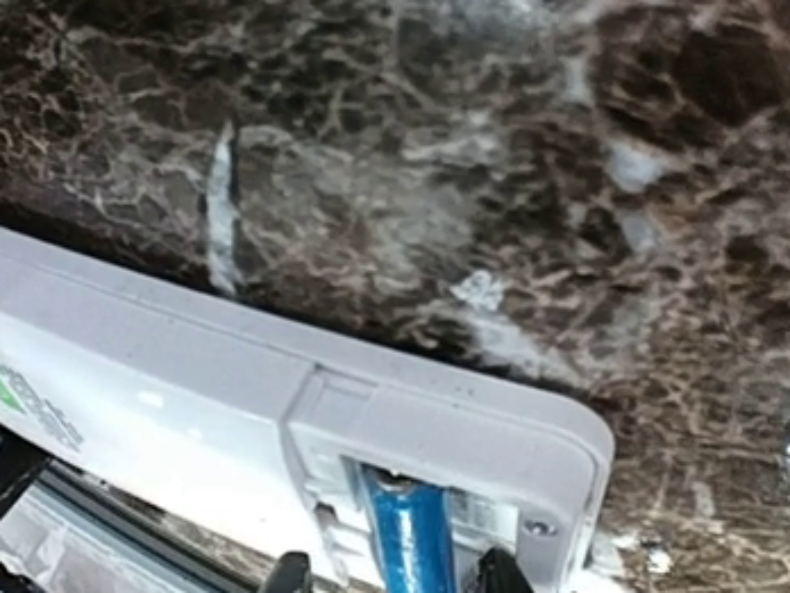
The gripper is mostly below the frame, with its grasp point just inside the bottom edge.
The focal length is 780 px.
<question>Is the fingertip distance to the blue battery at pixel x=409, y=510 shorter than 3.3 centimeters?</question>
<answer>Yes</answer>
